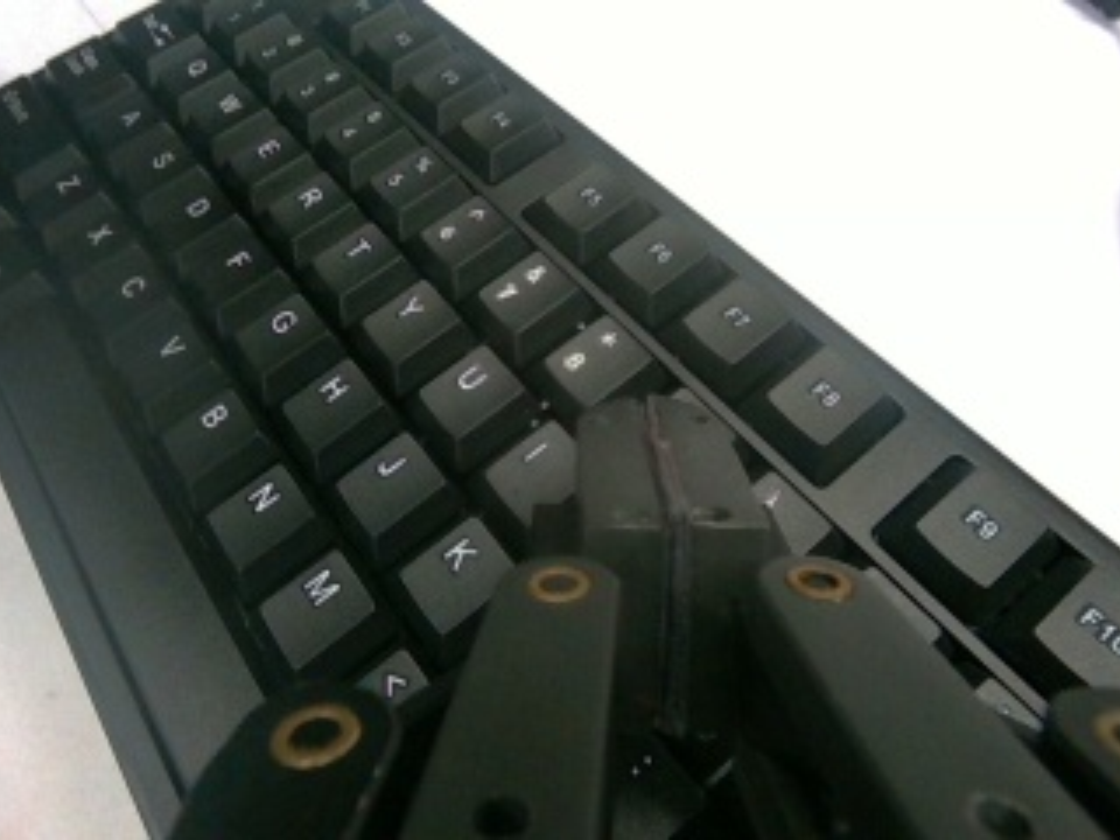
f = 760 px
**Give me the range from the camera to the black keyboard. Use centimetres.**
14.4cm

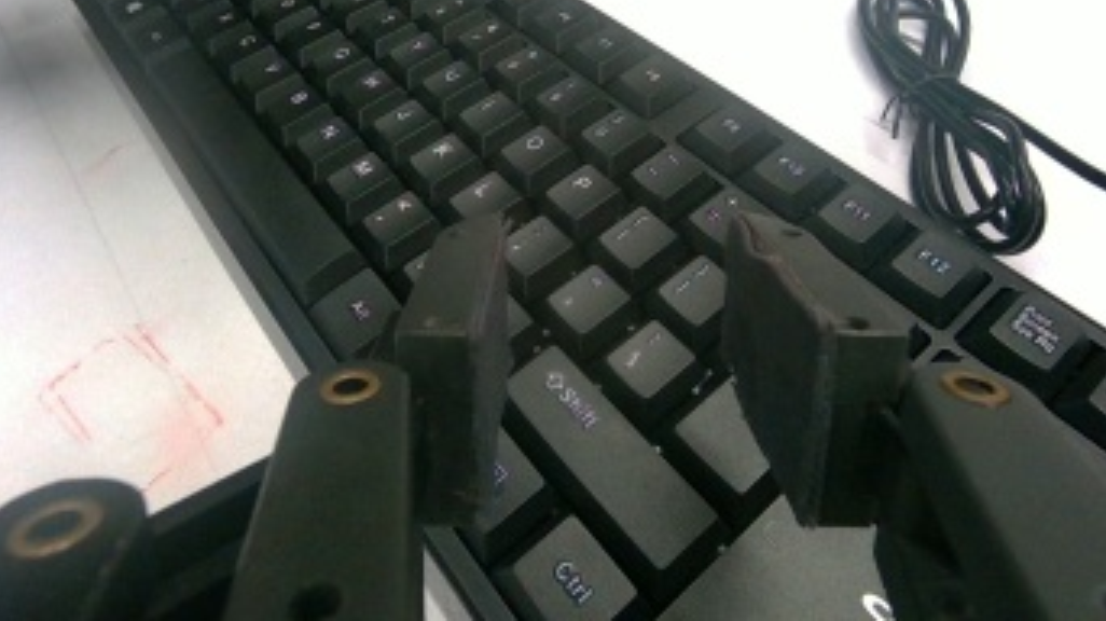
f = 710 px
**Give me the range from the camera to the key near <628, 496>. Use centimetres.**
12.4cm

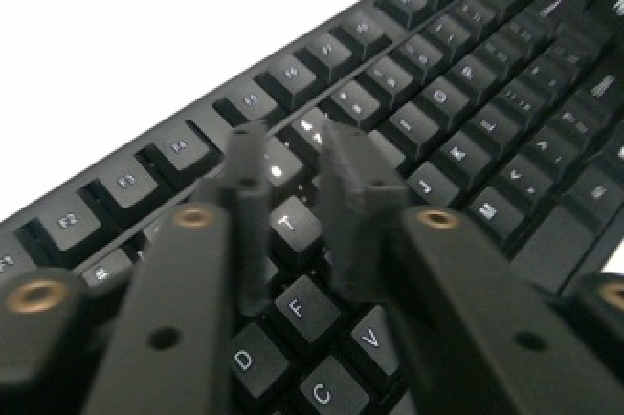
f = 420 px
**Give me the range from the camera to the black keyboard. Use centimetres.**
15.7cm

